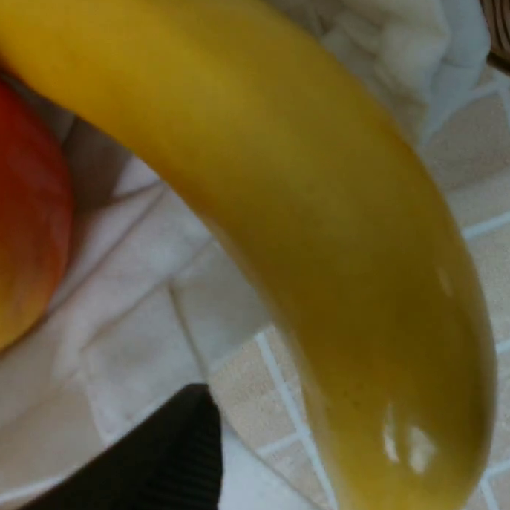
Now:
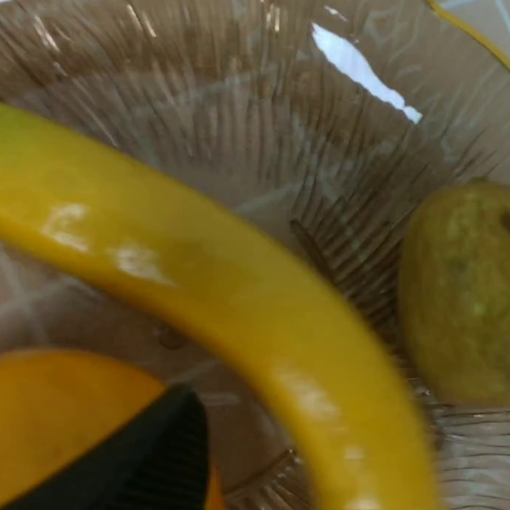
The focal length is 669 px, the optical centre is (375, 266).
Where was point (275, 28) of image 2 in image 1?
out of view
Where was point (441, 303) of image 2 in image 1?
out of view
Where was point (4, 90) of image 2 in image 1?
out of view
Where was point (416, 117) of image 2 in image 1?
out of view
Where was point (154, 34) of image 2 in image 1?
out of view
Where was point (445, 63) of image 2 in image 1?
out of view
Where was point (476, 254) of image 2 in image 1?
out of view
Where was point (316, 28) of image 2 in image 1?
out of view
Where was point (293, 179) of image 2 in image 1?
out of view
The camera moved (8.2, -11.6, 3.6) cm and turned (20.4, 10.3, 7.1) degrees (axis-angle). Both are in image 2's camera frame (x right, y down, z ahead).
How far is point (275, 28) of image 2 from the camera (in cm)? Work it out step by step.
Match in image 1: out of view, so can't triangulate
Depth ~ 21.0 cm
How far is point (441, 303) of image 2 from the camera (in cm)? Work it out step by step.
Match in image 1: out of view, so can't triangulate
Depth ~ 18.5 cm
